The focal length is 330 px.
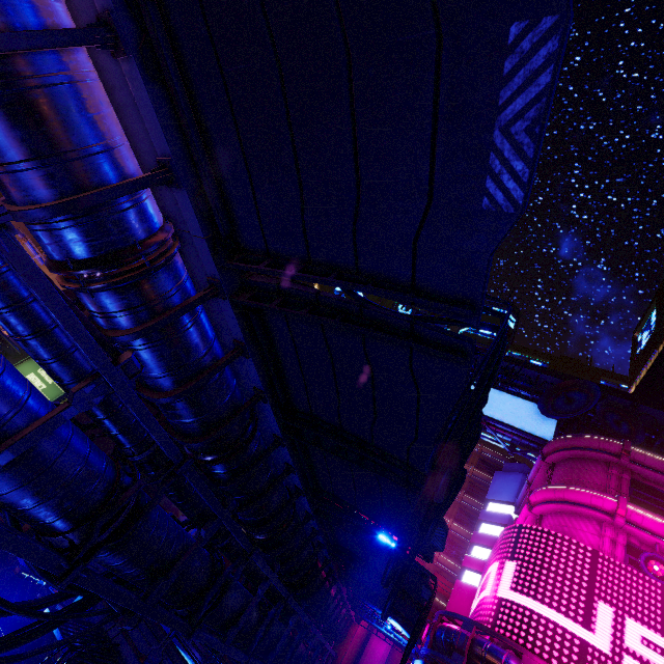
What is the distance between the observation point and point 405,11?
2.69 m

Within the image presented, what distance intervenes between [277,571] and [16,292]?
11.5 metres

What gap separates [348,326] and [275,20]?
11.8ft

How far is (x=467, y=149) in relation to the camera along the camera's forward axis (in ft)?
9.74

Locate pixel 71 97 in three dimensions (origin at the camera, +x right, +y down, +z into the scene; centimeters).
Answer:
(-303, -273, 386)

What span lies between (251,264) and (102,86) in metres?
3.00

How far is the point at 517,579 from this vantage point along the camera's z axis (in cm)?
1867

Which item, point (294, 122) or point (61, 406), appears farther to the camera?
point (61, 406)

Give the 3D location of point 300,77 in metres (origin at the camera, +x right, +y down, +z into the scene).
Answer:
(-0.34, -2.70, 3.52)

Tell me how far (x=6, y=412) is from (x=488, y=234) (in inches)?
245

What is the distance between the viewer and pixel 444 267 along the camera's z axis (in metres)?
3.79

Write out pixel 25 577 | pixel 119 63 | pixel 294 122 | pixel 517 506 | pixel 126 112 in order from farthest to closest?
pixel 517 506
pixel 25 577
pixel 126 112
pixel 119 63
pixel 294 122

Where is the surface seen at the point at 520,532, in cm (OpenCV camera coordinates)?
(1177, 1255, 2075)

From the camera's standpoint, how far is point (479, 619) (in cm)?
1888

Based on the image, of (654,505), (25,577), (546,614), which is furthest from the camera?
(654,505)

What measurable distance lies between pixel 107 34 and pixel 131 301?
3.27m

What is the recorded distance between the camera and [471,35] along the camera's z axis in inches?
99.1

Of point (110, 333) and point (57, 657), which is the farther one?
point (57, 657)

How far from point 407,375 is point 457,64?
3888mm

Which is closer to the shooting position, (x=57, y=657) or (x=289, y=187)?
(x=289, y=187)

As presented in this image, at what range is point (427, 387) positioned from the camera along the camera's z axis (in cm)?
517

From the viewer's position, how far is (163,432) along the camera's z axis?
600 centimetres

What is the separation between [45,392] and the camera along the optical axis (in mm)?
23641
